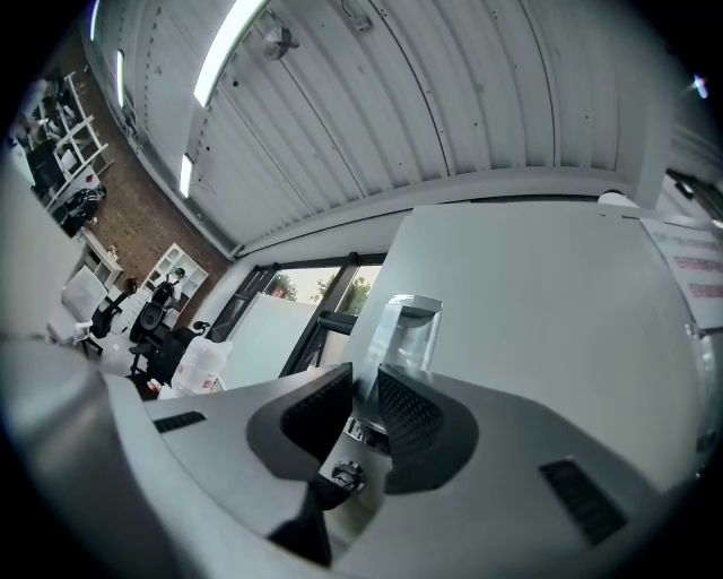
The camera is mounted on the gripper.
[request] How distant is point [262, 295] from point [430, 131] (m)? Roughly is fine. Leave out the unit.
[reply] 2.67
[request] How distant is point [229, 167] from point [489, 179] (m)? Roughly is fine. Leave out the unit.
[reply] 2.80
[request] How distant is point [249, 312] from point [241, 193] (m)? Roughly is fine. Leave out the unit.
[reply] 1.74
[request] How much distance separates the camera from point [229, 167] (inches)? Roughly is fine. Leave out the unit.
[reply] 64
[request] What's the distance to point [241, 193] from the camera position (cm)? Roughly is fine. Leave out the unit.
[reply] 201
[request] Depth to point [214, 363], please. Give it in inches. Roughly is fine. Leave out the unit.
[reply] 32
